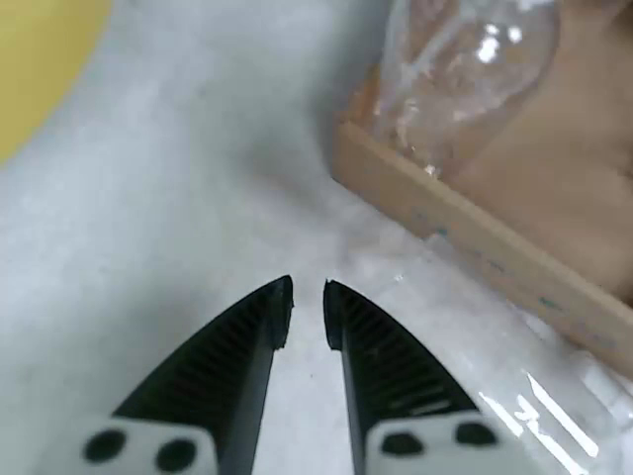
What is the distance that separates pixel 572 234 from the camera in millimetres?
205

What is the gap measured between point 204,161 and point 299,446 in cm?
13.0

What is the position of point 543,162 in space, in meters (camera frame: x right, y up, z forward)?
(0.102, 0.035, 0.208)

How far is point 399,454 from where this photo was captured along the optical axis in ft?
0.238

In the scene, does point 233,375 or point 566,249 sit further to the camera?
point 566,249

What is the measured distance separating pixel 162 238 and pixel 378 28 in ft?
0.492

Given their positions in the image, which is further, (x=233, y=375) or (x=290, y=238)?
(x=290, y=238)

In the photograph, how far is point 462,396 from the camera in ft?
0.287

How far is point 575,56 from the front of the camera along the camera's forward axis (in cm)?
22.0

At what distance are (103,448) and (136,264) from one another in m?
0.132

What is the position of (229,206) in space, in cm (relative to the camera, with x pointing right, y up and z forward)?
(-4.3, 1.4, 20.2)

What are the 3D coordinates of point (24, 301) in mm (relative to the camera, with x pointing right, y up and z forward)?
(-126, -27, 188)

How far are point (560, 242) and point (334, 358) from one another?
115mm

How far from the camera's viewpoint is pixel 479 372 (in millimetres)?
188

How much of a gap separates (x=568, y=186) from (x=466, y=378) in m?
0.100

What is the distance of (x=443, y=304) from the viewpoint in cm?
19.4

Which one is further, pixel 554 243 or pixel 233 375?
pixel 554 243

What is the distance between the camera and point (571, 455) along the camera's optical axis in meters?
0.181

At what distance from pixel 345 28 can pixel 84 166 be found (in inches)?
5.64

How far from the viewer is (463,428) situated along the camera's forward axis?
3.06 inches

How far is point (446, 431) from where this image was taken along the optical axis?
77mm
